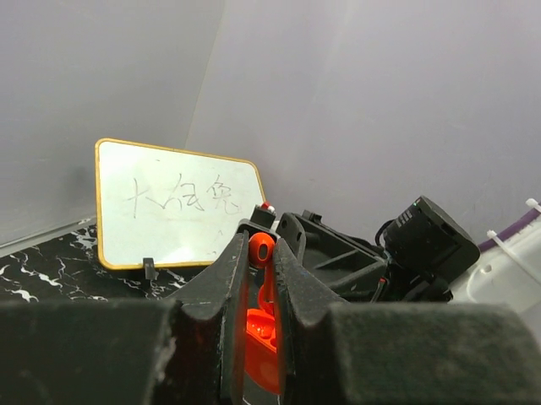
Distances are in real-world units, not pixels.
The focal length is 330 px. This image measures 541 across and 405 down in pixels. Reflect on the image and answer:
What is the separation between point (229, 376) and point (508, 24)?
621 mm

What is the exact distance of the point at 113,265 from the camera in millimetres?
429

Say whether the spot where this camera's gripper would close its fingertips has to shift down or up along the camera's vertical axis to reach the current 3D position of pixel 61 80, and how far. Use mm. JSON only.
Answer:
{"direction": "up", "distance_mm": 189}

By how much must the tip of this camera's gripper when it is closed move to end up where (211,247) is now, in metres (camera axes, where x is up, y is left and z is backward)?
(-0.049, 0.082, -0.378)

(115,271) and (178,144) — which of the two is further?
(178,144)

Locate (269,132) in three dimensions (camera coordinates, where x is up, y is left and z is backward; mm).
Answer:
(146, -10, -674)

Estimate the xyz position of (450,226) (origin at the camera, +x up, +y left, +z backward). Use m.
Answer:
(-0.019, -0.161, -0.284)

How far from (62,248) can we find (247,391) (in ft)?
1.055

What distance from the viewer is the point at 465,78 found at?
0.515m

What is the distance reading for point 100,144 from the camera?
1.632 feet

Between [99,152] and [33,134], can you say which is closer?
[33,134]

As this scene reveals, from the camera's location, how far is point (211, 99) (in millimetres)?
711

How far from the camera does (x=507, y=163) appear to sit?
519 millimetres

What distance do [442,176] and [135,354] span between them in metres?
0.620

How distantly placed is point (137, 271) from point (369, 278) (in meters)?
0.364

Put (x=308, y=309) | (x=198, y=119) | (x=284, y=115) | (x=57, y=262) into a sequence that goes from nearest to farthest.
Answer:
(x=308, y=309) → (x=57, y=262) → (x=284, y=115) → (x=198, y=119)

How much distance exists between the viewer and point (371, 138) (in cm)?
59.5

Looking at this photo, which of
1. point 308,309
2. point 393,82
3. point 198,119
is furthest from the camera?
point 198,119

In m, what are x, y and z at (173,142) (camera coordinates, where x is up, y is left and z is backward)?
(0.137, 0.197, -0.721)

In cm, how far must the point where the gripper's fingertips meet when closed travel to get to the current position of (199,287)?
6.2

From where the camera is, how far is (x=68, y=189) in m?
0.534

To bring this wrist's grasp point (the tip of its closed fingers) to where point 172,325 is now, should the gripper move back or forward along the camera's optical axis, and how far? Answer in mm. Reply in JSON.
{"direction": "back", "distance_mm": 108}

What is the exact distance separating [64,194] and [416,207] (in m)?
0.516

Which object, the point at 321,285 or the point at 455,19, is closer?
the point at 321,285

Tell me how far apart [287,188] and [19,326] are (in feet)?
2.155

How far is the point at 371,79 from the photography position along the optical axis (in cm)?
57.2

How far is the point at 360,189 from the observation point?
0.624 metres
